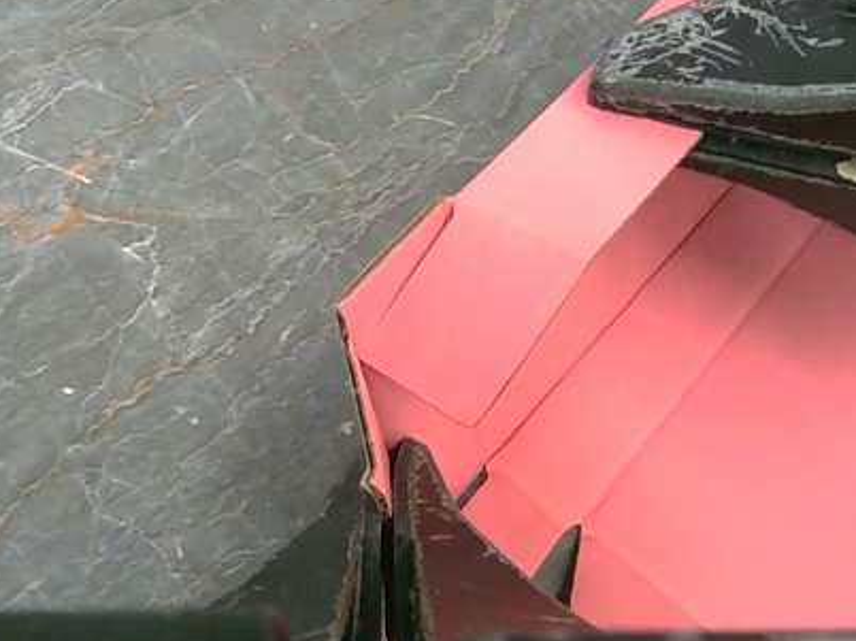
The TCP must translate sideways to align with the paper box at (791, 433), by 9.2 cm to the right.
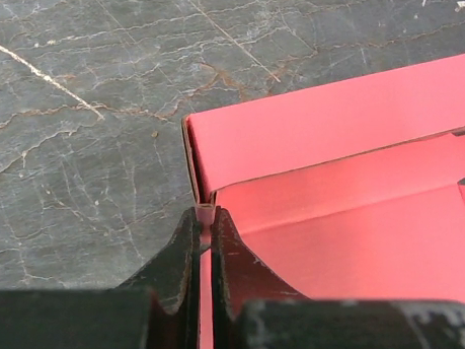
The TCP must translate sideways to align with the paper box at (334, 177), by 5.8 cm to the right.
